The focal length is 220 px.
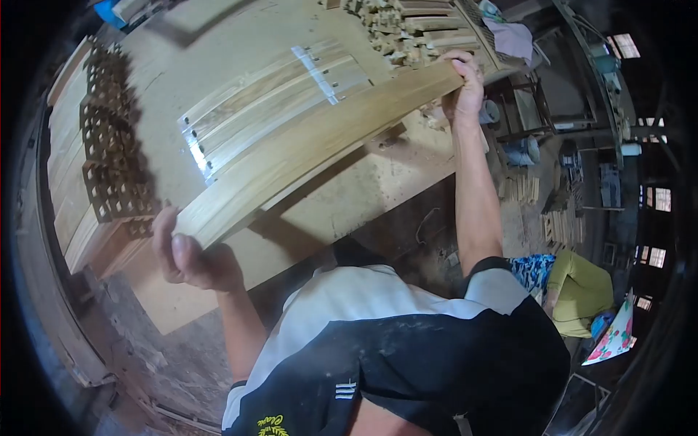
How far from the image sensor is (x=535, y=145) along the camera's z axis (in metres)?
1.568

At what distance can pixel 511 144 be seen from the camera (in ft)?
5.772

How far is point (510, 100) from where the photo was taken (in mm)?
1739

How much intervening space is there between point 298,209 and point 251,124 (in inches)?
8.83

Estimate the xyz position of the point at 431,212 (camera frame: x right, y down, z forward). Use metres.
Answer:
(0.534, -0.063, 1.442)

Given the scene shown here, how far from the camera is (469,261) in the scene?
0.330 m

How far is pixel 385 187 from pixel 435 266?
123.0cm

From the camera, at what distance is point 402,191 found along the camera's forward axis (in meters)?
0.573

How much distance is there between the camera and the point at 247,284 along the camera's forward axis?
0.488 meters

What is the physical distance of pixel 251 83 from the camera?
402mm

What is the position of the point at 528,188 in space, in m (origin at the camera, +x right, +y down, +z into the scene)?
(1.698, -0.318, 1.637)

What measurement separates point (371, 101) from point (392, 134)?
14.21 inches

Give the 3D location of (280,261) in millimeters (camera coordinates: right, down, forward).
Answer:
(-168, 95, 504)

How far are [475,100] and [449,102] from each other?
0.172 ft

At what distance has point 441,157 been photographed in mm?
599

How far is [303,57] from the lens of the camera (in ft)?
1.406

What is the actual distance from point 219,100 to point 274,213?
29.5 cm
